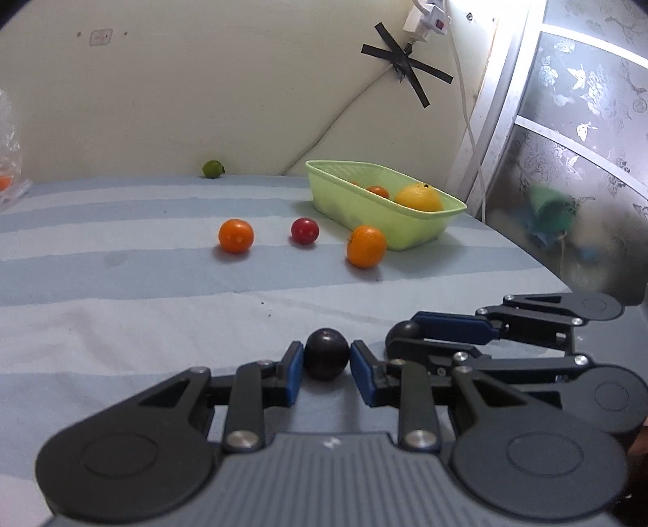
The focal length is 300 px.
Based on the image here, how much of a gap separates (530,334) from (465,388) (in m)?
0.108

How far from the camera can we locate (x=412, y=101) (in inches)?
19.94

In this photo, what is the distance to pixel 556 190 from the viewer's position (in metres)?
0.493

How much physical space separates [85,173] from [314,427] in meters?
0.462

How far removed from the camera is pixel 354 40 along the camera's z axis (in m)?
0.385

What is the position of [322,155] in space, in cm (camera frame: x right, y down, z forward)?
(-1.4, -21.8, 50.4)

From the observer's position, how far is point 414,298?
24.8 cm

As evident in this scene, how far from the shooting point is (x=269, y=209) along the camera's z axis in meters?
0.330

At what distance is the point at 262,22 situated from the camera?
1.025 ft

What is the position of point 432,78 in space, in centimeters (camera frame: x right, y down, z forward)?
(20.7, -40.6, 48.9)

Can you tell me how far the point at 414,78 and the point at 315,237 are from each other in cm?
43.1

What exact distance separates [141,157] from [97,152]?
0.241ft

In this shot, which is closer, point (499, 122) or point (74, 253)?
point (74, 253)

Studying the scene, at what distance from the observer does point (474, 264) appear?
34.3 centimetres

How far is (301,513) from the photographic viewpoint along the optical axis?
4.0 cm

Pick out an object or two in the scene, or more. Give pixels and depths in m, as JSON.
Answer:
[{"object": "dark round plum", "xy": [327, 359], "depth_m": 0.145}]

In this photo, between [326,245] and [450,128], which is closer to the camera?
[326,245]

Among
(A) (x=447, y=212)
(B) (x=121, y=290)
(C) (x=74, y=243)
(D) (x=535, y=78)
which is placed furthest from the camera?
(D) (x=535, y=78)
